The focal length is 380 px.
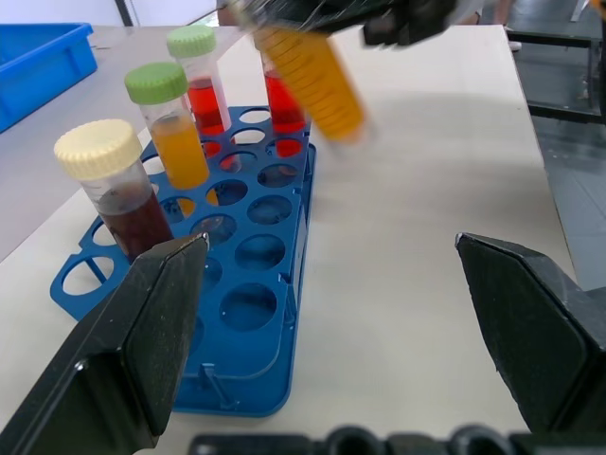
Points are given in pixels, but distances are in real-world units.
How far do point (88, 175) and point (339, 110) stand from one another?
0.117m

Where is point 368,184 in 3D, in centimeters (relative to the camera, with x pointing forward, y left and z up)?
(30.8, -5.5, 3.6)

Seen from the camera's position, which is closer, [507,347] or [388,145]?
[507,347]

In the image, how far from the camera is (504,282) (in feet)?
0.265

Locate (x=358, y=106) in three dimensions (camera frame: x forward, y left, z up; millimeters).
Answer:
(186, -28, 61)

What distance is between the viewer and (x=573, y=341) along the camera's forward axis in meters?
0.061

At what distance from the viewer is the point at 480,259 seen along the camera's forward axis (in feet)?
0.298

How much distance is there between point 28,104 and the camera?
1.515 feet

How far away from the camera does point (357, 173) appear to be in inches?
12.60

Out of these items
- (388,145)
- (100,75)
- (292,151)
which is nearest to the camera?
(292,151)

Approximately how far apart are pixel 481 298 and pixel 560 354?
2.7 centimetres

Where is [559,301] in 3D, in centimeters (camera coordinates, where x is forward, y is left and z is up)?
(6.6, -4.6, -1.3)

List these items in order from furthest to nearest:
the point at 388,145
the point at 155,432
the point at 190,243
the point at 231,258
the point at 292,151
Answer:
1. the point at 388,145
2. the point at 292,151
3. the point at 231,258
4. the point at 190,243
5. the point at 155,432

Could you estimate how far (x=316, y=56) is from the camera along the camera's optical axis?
160 mm

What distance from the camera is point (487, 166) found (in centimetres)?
31.3

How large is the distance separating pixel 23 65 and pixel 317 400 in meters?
0.514

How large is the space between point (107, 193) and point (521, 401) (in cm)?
16.6

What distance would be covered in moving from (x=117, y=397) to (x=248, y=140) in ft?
0.884

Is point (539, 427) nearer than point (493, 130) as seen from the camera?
Yes

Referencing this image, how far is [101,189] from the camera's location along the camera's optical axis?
161 mm

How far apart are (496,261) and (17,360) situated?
10.34 inches

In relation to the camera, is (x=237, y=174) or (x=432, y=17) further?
(x=237, y=174)

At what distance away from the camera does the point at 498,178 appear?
0.301 meters
